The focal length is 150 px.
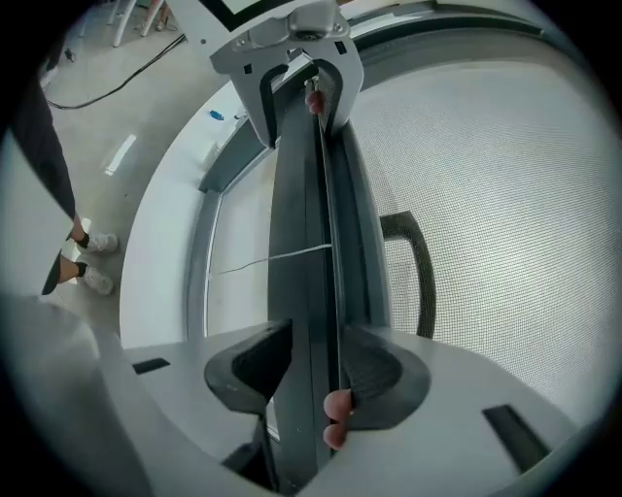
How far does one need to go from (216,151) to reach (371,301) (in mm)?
826

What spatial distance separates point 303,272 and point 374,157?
19.1 centimetres

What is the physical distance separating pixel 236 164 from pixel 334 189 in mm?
585

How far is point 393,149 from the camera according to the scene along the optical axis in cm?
17.6

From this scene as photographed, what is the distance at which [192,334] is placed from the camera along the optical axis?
0.460m

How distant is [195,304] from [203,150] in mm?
815

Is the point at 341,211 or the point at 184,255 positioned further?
the point at 184,255

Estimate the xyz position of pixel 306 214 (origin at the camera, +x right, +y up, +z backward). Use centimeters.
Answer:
(-0.7, 3.4, -14.0)

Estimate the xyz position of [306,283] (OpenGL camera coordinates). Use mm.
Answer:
(-7, -31, -127)

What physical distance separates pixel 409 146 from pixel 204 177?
77.1cm

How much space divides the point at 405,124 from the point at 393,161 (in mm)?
85

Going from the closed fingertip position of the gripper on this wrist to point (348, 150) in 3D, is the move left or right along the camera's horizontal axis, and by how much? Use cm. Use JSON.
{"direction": "right", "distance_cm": 4.2}

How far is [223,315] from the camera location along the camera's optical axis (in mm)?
466

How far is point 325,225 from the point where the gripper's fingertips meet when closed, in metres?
0.078

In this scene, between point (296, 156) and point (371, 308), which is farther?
point (296, 156)

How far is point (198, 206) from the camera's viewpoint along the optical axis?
599 mm

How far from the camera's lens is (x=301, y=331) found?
0.397 ft

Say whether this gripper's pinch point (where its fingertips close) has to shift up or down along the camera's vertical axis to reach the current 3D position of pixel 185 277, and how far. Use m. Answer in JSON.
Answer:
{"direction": "down", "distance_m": 0.070}

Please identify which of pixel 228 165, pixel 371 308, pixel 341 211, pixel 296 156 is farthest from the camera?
pixel 228 165

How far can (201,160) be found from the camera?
0.614 meters

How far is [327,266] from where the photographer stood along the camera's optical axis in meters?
0.118

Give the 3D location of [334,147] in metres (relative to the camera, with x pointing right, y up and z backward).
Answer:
(0.023, 0.113, -0.141)

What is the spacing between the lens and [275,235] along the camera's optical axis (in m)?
0.167

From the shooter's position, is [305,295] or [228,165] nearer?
[305,295]

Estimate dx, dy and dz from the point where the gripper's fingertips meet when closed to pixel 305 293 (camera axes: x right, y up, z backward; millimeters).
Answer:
(0, 14, -19)

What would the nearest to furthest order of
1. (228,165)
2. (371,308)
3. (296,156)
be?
(371,308)
(296,156)
(228,165)

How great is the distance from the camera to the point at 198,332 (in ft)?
1.565
